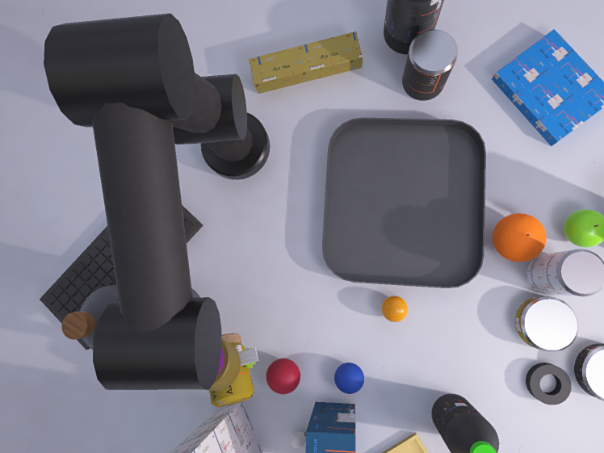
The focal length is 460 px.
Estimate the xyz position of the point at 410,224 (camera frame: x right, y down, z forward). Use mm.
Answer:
(185, -3, 785)

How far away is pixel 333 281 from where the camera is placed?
2.592ft

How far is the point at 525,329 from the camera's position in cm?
71.5

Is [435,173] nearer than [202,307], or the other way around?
[202,307]

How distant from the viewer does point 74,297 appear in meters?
0.82

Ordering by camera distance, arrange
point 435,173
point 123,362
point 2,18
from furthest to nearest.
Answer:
point 2,18 > point 435,173 > point 123,362

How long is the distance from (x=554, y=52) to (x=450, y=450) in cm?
65.1

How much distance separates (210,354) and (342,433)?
0.824 ft

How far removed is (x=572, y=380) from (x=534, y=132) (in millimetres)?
411

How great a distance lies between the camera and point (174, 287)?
1.429 ft

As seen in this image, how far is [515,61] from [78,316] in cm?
76.3

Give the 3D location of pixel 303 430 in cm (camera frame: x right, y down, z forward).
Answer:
(0.2, 34.1, 76.5)

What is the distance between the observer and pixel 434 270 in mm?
771

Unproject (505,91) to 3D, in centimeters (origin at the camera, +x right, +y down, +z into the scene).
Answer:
(34.9, -23.1, 79.1)

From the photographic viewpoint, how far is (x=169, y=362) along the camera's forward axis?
16.67 inches

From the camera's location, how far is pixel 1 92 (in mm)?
906

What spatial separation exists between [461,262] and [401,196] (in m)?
0.15

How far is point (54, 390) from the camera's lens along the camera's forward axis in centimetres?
82.0

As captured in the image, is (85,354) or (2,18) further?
(2,18)

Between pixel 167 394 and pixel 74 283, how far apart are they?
0.26 metres

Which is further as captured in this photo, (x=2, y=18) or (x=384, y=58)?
(x=2, y=18)

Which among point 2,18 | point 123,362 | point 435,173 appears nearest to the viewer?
point 123,362

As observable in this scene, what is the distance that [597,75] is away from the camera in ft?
2.49
